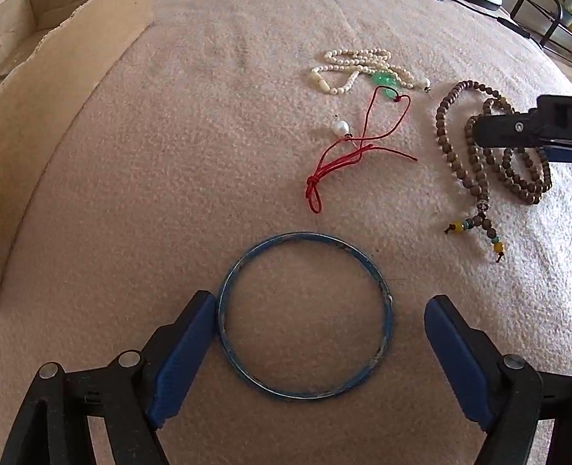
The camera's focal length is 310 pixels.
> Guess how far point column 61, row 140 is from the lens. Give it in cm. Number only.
14.2
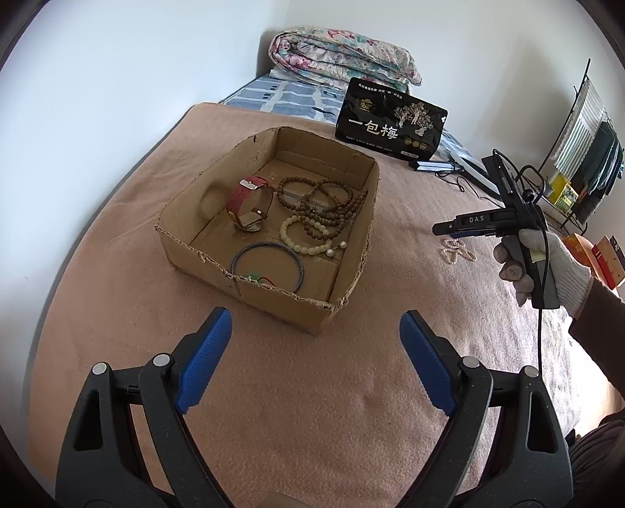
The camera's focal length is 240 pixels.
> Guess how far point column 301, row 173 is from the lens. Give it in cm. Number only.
36.2
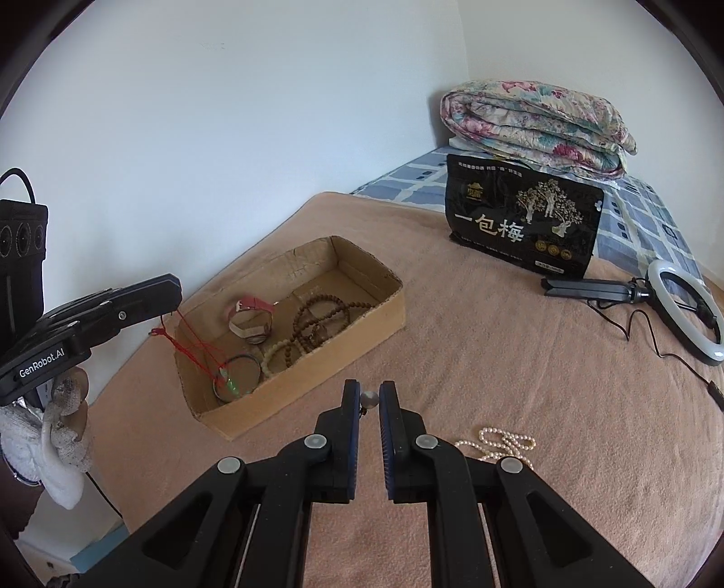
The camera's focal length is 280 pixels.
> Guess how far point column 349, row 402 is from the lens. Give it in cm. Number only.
10.0
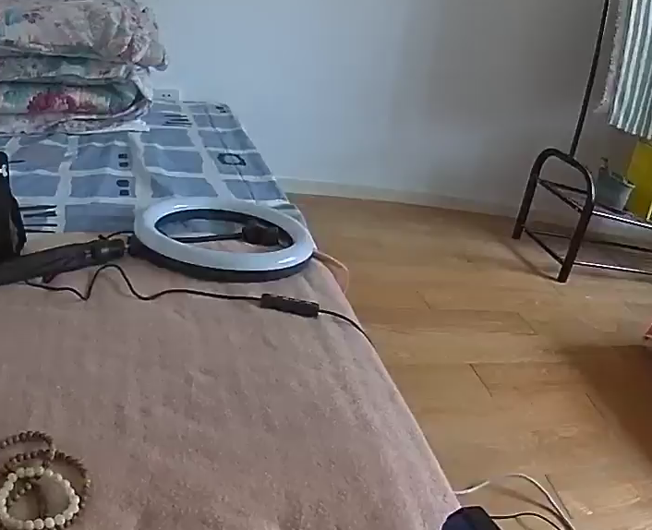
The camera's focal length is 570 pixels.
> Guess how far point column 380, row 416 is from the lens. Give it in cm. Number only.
54.0
